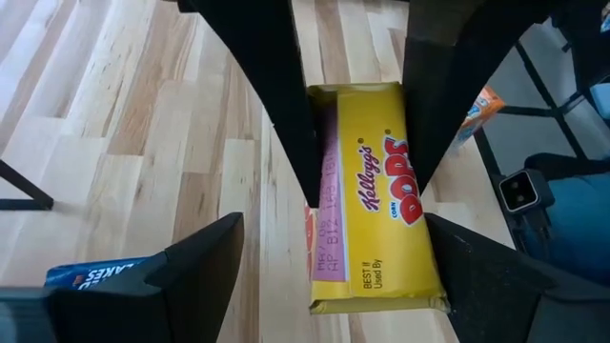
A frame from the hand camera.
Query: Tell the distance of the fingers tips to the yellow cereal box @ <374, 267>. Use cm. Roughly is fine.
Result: 3
